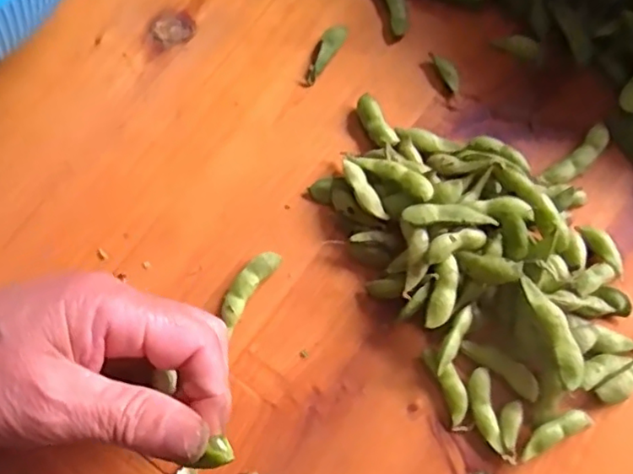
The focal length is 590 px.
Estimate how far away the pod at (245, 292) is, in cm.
28.9
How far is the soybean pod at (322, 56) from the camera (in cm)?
32.8
